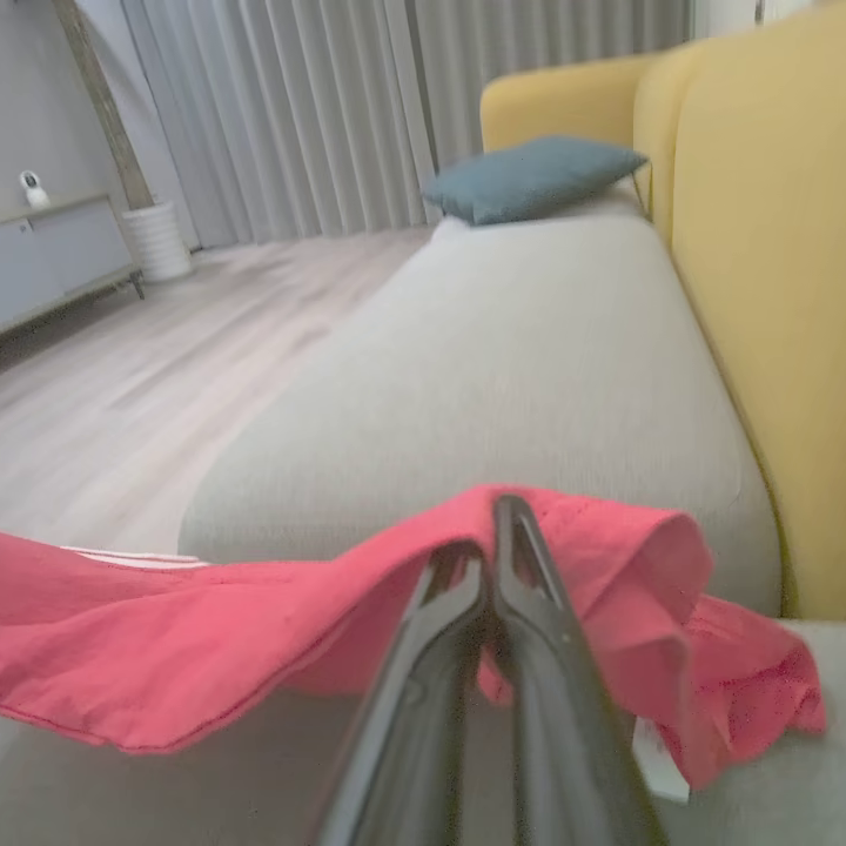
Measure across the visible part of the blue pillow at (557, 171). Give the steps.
Actual span ~ 50.8 cm
Edges: (440, 206), (631, 150)
Span in the image = sqrt((631 - 440)**2 + (206 - 150)**2) = 199 px
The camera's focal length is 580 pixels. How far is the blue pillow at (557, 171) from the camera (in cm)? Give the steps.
Depth = focal length * actual span / span in the image = 580 * 50.8 / 199 = 148.1 cm
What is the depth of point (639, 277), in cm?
92.8
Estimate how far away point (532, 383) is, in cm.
62.3
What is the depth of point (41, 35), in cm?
256.5
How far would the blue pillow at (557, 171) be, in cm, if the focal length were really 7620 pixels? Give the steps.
Depth = focal length * actual span / span in the image = 7620 * 50.8 / 199 = 1945.2 cm
